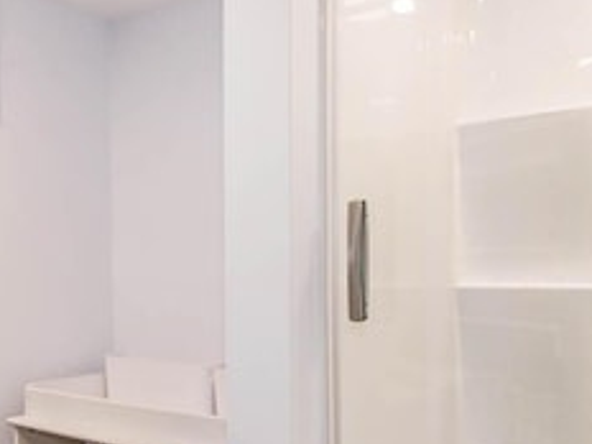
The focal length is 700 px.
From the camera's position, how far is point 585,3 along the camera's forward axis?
5.83 feet

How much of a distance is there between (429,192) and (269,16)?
2.06 ft

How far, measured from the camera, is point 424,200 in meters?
1.68

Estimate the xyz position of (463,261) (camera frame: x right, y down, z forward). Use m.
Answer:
(0.41, 0.11, 1.83)

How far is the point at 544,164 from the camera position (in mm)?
1759

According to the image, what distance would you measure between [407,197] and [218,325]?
0.90 metres

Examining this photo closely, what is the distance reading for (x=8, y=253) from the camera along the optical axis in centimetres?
210

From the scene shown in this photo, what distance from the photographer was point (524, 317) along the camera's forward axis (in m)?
1.74

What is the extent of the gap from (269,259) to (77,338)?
134 centimetres

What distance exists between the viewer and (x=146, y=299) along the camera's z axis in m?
2.39

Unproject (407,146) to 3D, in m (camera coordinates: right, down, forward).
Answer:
(0.23, -0.15, 1.61)

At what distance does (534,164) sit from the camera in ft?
5.81

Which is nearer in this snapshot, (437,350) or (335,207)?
(335,207)

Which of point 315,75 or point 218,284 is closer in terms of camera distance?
point 315,75

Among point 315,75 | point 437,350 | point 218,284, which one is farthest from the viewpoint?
point 218,284

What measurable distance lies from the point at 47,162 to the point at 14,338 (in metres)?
0.59

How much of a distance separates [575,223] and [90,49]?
1656 millimetres

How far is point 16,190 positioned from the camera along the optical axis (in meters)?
2.15

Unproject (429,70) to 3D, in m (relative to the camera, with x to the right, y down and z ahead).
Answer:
(0.30, -0.34, 1.76)

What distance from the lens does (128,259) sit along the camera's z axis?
8.00 ft

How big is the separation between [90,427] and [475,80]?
134 centimetres

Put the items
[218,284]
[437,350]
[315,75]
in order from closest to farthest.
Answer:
[315,75] → [437,350] → [218,284]
